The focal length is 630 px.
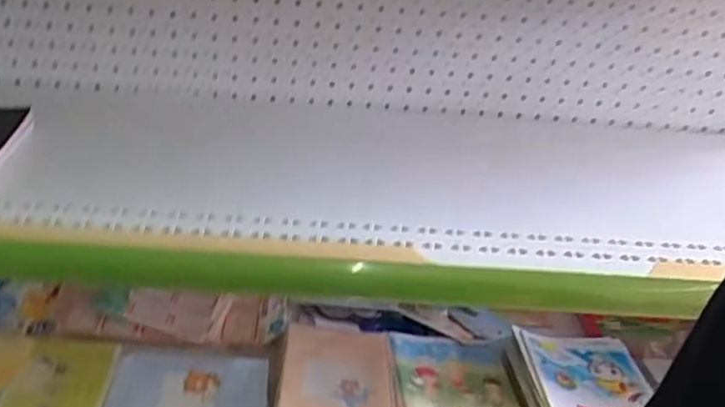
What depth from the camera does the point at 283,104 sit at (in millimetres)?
802

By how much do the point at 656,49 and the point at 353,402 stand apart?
1.816ft

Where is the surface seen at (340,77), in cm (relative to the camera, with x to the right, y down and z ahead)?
(-2.7, -15.5, 78.0)

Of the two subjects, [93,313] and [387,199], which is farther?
[387,199]

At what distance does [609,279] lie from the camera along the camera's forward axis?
0.543m

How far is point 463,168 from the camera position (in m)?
0.852

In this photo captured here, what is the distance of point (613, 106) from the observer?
831 millimetres

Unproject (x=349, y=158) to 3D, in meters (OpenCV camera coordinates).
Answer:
(-0.017, -0.060, 0.835)

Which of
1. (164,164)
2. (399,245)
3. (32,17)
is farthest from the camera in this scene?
(164,164)

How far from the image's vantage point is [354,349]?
78.1 centimetres

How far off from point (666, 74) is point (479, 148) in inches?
9.39

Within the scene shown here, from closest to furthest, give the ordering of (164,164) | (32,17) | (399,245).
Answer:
1. (399,245)
2. (32,17)
3. (164,164)

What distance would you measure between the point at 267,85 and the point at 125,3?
0.191 meters

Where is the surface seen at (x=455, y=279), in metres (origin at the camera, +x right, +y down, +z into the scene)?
(0.075, 0.062, 0.524)

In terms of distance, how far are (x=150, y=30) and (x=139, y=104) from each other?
10.0 centimetres

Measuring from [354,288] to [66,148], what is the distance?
1.658 ft

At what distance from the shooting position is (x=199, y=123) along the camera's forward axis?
0.810 meters

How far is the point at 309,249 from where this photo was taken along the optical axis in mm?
522

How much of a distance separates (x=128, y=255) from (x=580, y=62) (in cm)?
58.5

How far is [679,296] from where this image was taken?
55.1 cm

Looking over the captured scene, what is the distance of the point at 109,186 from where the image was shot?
2.785 ft

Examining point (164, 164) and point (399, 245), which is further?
point (164, 164)

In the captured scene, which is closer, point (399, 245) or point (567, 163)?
point (399, 245)
